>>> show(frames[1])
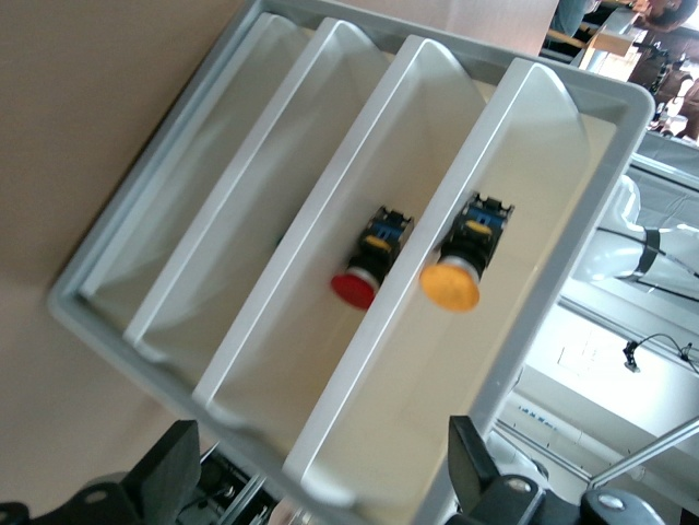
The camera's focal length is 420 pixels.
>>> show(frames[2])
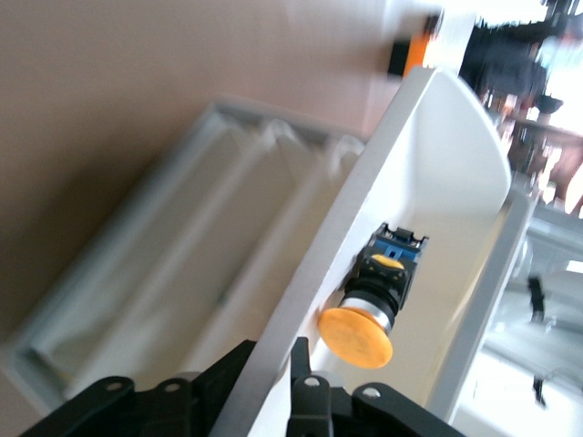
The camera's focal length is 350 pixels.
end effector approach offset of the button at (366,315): 7 mm
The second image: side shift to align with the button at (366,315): right 45 mm
